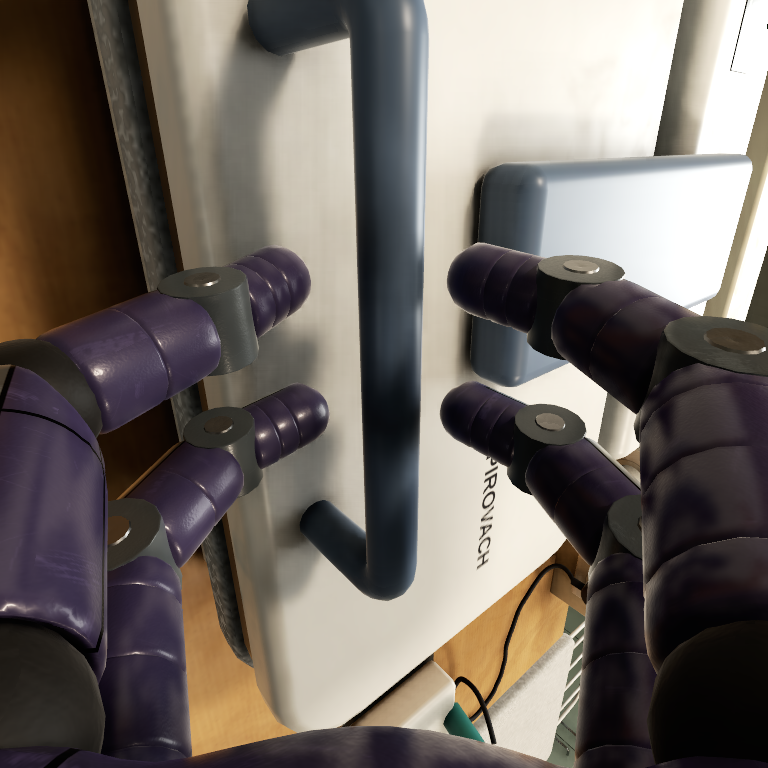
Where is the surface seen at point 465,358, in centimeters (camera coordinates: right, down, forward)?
(4.0, -1.3, 25.3)

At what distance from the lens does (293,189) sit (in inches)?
6.53

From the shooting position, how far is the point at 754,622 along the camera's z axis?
1.74 inches

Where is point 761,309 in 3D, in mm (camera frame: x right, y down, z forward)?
(1598, -315, 2157)

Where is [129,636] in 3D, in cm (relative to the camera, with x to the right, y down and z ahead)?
(-4.4, 4.4, 8.9)

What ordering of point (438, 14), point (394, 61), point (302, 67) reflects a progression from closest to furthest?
point (394, 61) → point (302, 67) → point (438, 14)

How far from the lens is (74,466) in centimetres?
6.6

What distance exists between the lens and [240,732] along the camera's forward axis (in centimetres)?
43.1

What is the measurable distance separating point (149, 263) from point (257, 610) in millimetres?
157

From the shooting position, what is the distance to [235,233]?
0.158m

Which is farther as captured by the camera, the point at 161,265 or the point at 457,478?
the point at 457,478

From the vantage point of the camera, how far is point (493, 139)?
0.217m

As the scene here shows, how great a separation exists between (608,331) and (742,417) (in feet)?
0.121

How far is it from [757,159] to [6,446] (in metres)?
0.569

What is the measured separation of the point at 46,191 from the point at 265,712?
1.420ft

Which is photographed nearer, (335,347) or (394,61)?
(394,61)

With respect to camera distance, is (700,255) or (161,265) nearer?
(161,265)

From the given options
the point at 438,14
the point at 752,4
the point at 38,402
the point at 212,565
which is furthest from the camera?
the point at 752,4

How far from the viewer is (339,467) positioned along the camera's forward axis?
220 mm

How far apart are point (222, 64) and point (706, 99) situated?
330mm

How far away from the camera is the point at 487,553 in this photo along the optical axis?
0.333m

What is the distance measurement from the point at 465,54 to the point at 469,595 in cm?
30.3

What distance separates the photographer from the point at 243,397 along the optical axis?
181mm
